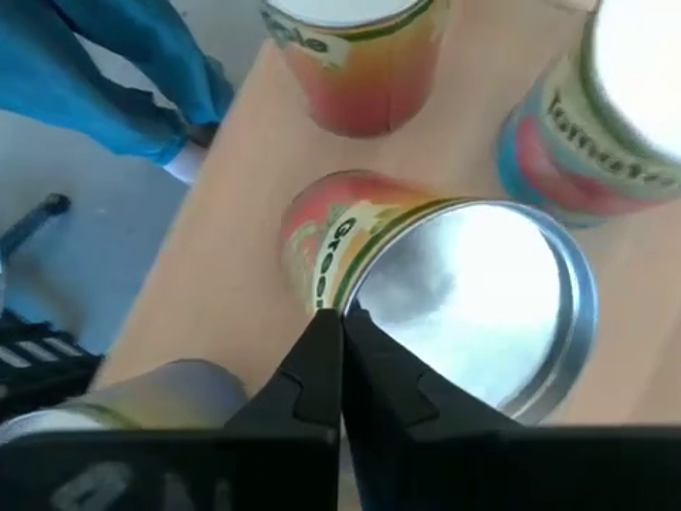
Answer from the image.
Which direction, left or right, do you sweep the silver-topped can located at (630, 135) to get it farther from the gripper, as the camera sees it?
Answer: right
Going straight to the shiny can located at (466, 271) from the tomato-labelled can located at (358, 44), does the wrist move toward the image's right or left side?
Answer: right
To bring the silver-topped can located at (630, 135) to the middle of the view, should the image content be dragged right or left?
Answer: left
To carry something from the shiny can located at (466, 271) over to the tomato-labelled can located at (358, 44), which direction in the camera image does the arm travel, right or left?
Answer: left
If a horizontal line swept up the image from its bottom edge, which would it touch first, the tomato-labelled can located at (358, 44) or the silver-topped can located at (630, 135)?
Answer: the silver-topped can
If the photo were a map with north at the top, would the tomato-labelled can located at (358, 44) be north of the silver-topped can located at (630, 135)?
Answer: yes
